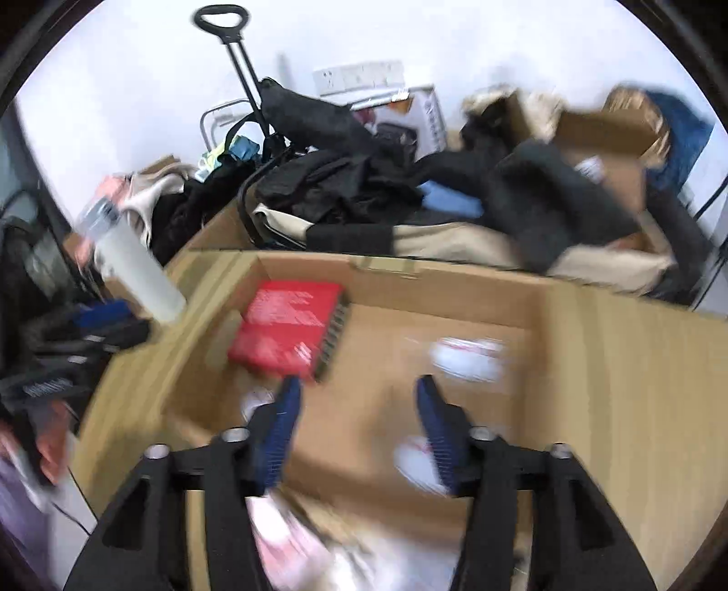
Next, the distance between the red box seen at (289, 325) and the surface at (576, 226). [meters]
roughly 0.350m
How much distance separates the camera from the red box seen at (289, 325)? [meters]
roughly 0.265m
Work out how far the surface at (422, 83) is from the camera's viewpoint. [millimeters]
roughly 533mm
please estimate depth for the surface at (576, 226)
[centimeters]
roughly 25.2cm
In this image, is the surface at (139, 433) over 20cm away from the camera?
yes
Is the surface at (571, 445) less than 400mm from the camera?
yes
